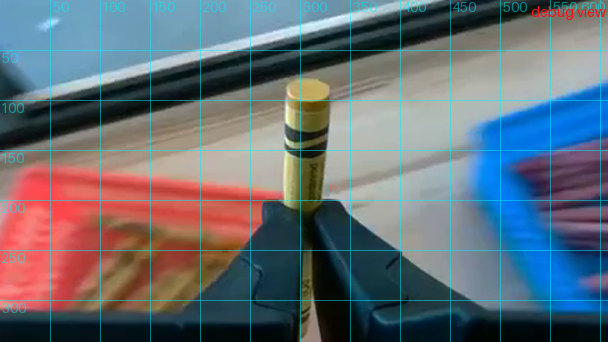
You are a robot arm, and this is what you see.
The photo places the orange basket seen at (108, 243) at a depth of 268 mm.
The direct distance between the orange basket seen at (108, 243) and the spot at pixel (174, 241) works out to 41 mm.
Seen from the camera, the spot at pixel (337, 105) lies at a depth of 322 mm.
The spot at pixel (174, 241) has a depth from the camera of 267 mm.
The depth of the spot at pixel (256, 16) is 1476 mm.
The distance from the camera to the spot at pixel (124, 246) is 267 mm.
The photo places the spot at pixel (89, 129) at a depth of 305 mm.
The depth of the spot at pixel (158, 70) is 311 mm.
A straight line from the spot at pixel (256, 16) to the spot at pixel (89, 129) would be 1267 mm long.
